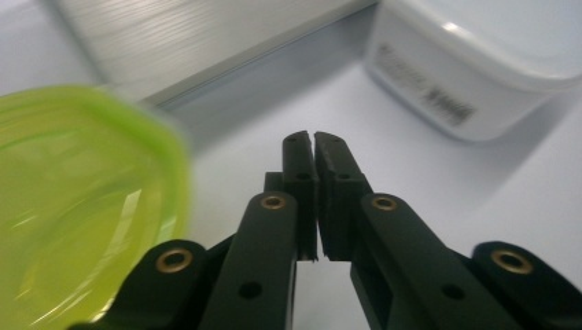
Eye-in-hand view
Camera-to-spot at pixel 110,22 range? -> ~203 mm
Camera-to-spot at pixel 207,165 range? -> ~171 mm
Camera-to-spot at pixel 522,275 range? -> ~57 mm
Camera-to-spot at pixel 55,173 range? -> ~155 mm
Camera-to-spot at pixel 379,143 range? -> ~186 mm
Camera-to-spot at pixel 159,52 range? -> ~192 mm
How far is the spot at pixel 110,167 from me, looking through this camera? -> ~161 mm
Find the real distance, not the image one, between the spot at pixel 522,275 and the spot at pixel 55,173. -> ~195 mm
